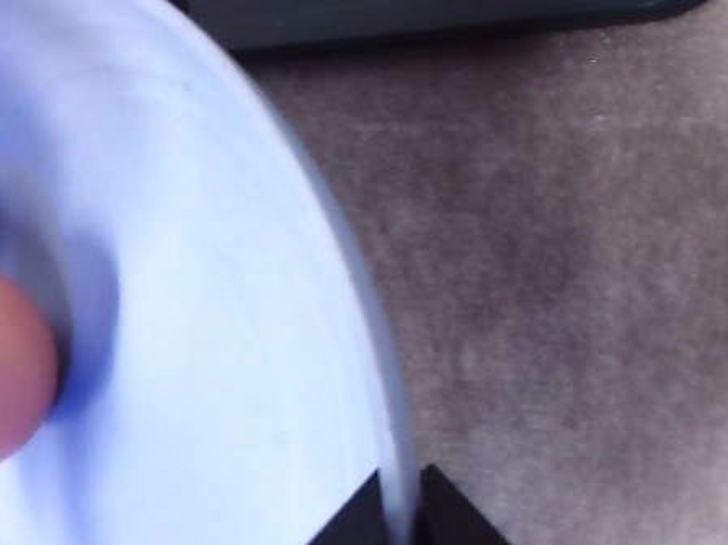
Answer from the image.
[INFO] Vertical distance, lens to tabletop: 7.0 in
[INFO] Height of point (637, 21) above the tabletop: 0.0 in
